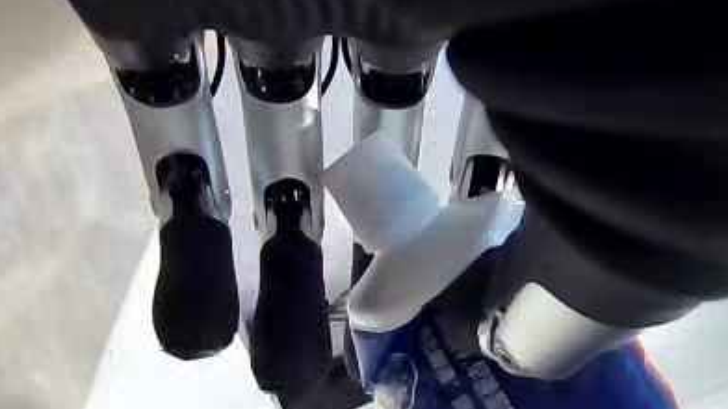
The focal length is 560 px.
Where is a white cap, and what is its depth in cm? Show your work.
Location: (387, 199)
Edges: (348, 219), (413, 167)
Span in pixels = sqrt((413 - 348)**2 + (219 - 167)**2) = 83 px
Actual span ~ 1.7 cm
Depth = focal length * actual span / span in pixels = 560 * 1.7 / 83 = 11.5 cm
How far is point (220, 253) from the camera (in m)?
0.109
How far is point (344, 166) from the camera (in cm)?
11.9
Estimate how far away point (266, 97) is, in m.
0.110
